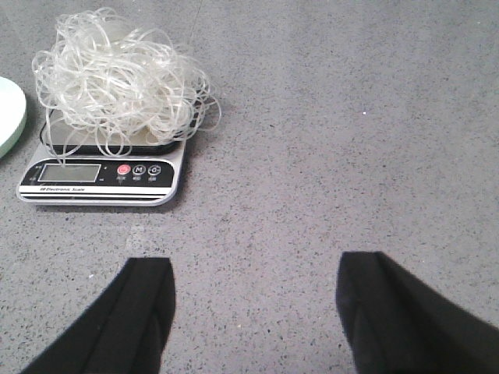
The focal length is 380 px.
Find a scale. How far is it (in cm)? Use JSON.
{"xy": [141, 178], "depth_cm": 35.8}
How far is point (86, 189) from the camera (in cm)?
35.2
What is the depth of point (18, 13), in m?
0.623
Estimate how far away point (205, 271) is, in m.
0.319
